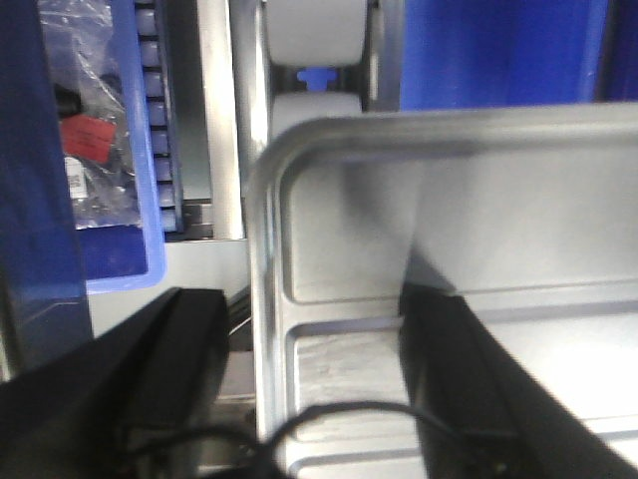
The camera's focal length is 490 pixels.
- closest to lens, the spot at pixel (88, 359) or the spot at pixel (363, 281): the spot at pixel (88, 359)
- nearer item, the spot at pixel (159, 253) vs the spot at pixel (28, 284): the spot at pixel (28, 284)
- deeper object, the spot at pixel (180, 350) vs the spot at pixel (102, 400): the spot at pixel (180, 350)
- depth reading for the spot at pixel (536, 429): 73 millimeters
